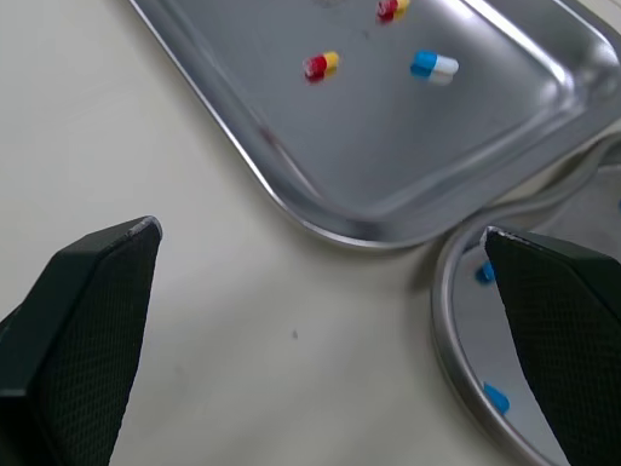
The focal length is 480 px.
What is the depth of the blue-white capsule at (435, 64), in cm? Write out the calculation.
True size ≈ 2.4 cm
Edge pixels: (412, 64), (458, 64)
Size in pixels = 458 - 412 = 46 px
Depth = focal length * true size / size in pixels = 480 * 2.4 / 46 = 25.0 cm
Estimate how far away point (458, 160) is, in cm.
21.8
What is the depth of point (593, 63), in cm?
24.1
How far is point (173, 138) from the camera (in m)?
0.207
